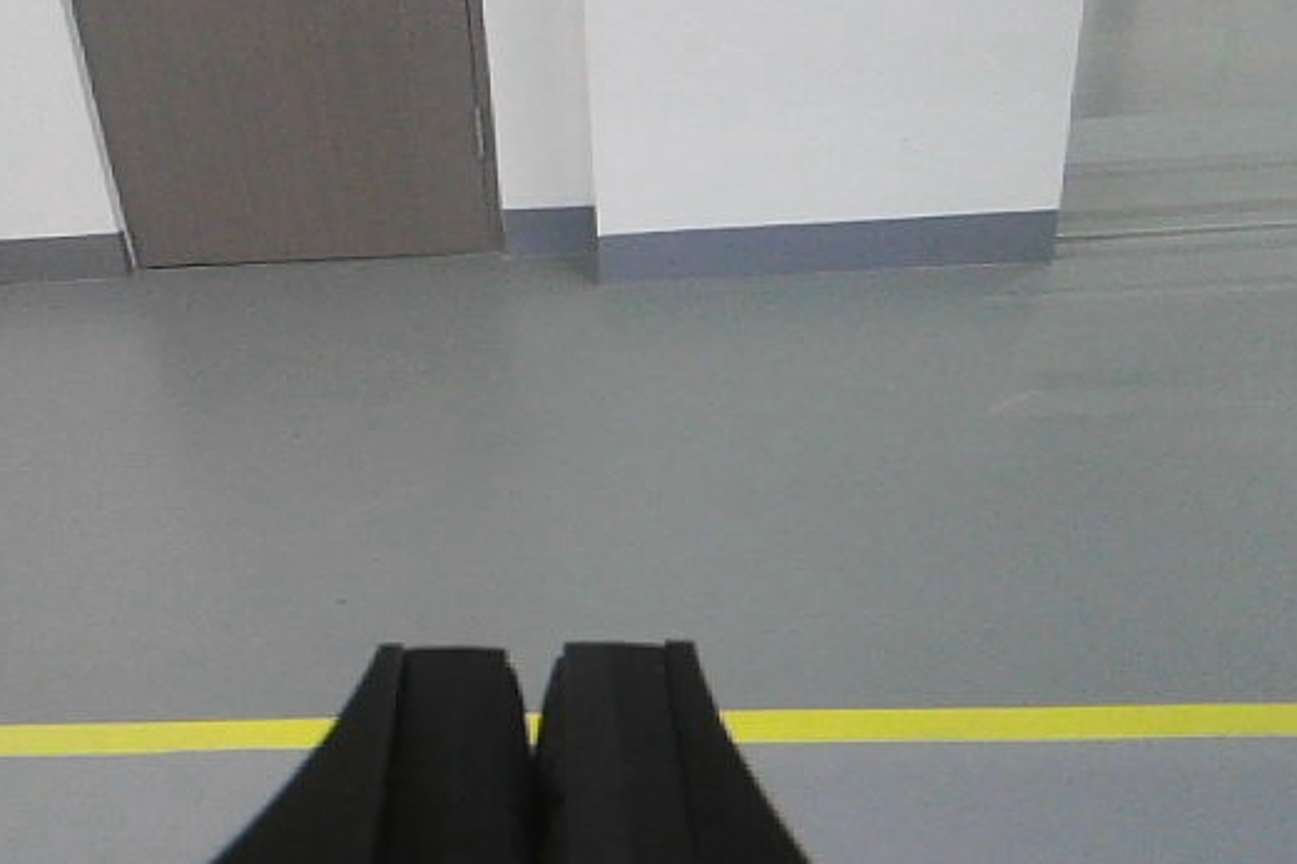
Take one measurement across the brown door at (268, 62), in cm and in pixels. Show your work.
Real size ≈ 87.6 cm
Edge pixels: (89, 72), (485, 52)
Size in the image = √((485 − 89)² + (72 − 52)²) = 397 px
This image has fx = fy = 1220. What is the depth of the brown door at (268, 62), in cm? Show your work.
Depth = focal length × real size / size in the image = 1220 × 87.6 / 397 = 269.2 cm
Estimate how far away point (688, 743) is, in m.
0.115
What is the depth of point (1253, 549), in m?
1.569
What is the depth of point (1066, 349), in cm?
211.1
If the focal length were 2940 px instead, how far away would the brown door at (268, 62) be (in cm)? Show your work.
Depth = focal length × real size / size in the image = 2940 × 87.6 / 397 = 648.7 cm
